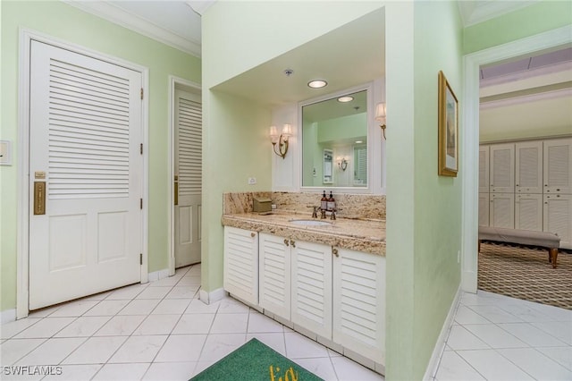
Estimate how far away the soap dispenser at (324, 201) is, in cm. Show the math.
Opposite edges: (325, 190), (323, 210)
Actual span ≈ 19.1 cm
Span in the image = √((325 - 323)² + (210 - 190)²) = 20 px
Focal length ≈ 250 px
Depth = focal length · actual span / span in the image = 250 · 19.1 / 20 = 238.8 cm
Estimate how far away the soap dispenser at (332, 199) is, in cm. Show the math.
Opposite edges: (331, 190), (331, 210)
Actual span ≈ 19.0 cm
Span in the image = 210 - 190 = 20 px
Depth = focal length · actual span / span in the image = 250 · 19.0 / 20 = 237.5 cm
